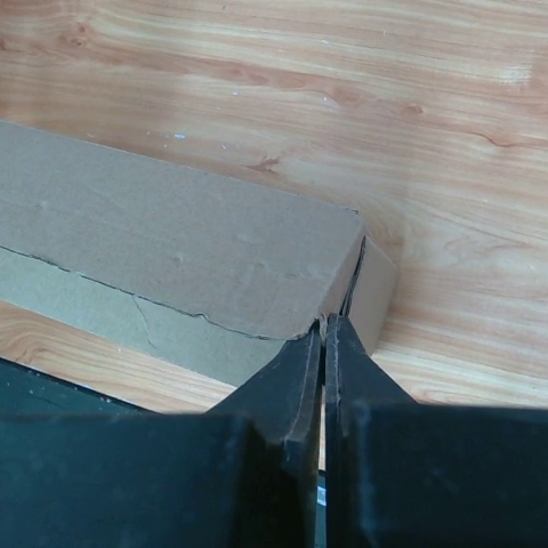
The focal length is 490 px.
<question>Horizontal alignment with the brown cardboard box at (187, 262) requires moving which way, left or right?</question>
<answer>Left.</answer>
